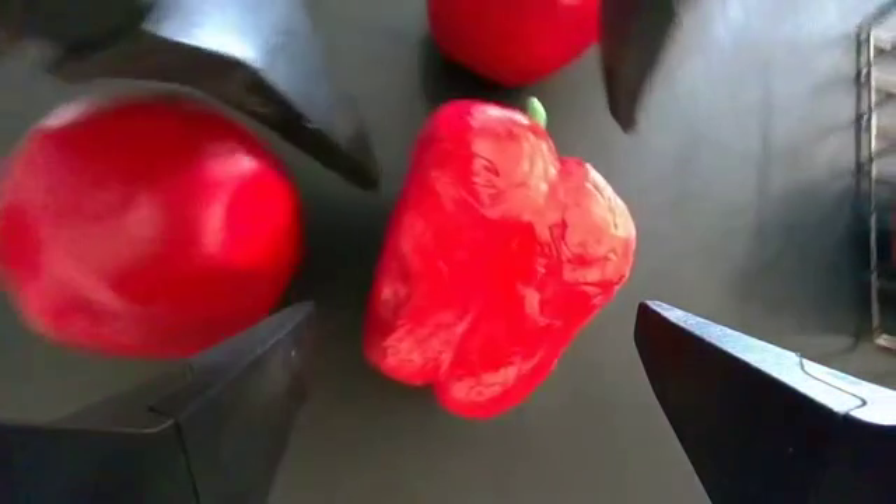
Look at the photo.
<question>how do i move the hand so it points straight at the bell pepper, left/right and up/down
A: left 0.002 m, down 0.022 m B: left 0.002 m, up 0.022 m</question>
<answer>B</answer>
